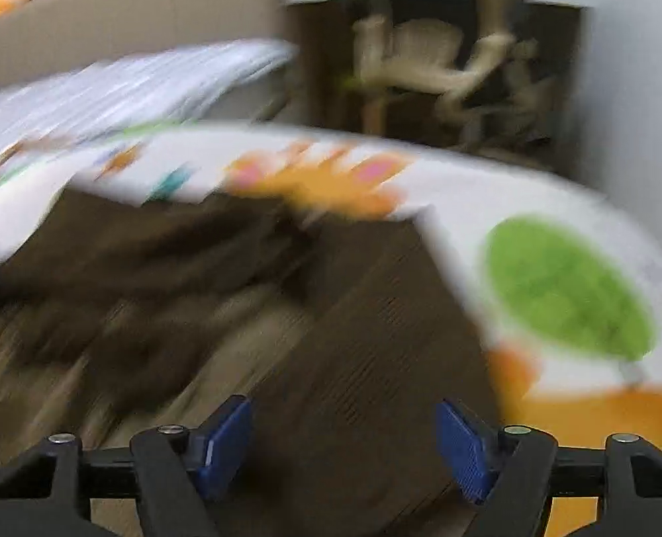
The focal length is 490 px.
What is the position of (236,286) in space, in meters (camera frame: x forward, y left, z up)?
(0.291, 0.057, -0.010)

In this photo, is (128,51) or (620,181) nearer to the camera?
(620,181)

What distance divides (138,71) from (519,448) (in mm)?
1377

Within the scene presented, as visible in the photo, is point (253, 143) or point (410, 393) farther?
point (253, 143)

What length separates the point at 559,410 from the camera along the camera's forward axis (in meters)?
0.228

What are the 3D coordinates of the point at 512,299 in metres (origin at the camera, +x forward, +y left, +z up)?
(0.301, -0.116, -0.019)

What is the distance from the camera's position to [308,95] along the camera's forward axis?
5.153 feet

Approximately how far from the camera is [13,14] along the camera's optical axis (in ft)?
4.737

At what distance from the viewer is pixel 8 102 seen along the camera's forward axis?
51.37 inches

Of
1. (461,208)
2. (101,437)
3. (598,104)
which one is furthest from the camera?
(598,104)

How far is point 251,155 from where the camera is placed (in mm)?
517

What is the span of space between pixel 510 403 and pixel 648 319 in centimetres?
15.7

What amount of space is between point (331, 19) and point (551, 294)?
150.0 centimetres

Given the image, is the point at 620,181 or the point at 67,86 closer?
the point at 620,181

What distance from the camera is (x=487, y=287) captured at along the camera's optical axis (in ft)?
1.030

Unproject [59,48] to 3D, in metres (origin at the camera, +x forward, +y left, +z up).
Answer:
(1.478, 0.985, 0.811)

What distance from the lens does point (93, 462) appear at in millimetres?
84

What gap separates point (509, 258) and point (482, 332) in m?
0.085

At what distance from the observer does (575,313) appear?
0.291 metres

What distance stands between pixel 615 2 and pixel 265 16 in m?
0.975

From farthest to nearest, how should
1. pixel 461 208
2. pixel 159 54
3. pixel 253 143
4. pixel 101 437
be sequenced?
pixel 159 54 → pixel 253 143 → pixel 461 208 → pixel 101 437

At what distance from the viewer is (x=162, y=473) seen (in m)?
0.076

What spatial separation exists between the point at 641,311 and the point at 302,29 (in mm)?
1430
